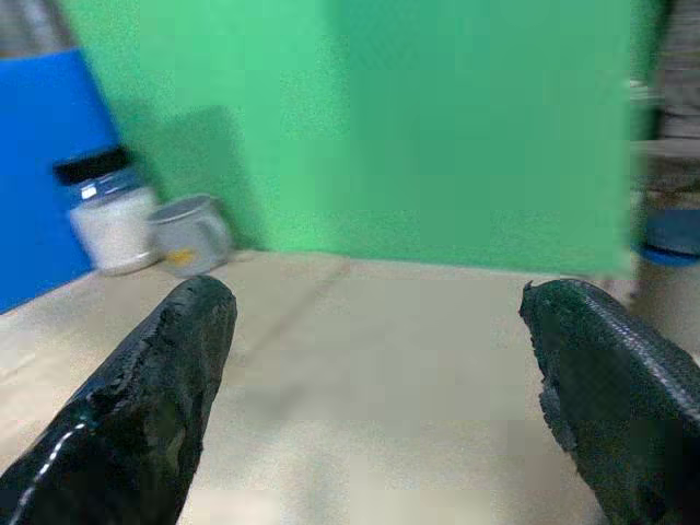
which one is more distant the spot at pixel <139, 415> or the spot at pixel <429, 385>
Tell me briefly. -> Farther: the spot at pixel <429, 385>
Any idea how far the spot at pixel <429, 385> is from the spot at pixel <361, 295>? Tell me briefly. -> Around 0.138 m, point to point.
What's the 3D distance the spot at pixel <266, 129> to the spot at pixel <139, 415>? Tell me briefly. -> Roughly 0.441 m in a straight line.
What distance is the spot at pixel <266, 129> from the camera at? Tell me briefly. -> Roughly 0.470 m.
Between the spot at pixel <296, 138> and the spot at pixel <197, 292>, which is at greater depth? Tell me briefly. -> Looks like the spot at pixel <296, 138>.
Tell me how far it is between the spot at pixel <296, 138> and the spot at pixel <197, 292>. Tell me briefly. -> Around 0.390 m.
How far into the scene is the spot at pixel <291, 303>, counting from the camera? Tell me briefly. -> Around 0.443 m.
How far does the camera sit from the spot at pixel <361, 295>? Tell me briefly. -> It's about 0.423 m away.
